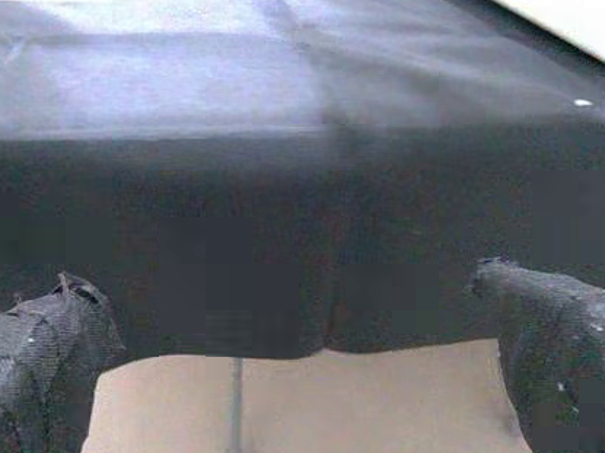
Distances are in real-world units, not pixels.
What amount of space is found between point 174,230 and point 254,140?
5.5 centimetres

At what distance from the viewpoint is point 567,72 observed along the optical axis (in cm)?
31.3

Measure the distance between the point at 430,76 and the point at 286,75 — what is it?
7.1cm

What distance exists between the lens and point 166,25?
31.0 centimetres

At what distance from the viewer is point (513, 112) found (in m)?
0.278

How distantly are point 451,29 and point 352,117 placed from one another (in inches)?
4.11

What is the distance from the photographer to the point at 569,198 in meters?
0.296

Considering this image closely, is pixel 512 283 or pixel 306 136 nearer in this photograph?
pixel 512 283

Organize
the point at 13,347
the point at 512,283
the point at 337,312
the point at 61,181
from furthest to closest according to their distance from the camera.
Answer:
the point at 337,312 → the point at 61,181 → the point at 512,283 → the point at 13,347

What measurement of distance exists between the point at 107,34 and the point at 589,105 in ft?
0.780

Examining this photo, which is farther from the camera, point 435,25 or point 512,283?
point 435,25

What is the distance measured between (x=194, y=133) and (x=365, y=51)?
0.107 m

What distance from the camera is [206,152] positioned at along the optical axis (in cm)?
25.4

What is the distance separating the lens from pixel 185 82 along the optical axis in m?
0.278

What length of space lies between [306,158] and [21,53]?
0.490 ft

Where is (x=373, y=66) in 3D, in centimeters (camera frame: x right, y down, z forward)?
(3.5, -7.9, 30.1)

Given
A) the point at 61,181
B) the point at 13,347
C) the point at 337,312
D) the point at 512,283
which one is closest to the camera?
the point at 13,347

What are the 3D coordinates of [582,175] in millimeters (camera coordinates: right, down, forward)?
(130, -24, 289)

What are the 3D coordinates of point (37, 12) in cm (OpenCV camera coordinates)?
(-14.0, -11.3, 30.8)

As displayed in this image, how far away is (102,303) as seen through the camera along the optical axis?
0.096 m

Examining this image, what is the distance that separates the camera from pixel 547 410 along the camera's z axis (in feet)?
0.275

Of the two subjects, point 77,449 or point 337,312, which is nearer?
point 77,449

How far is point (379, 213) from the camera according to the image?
280 millimetres
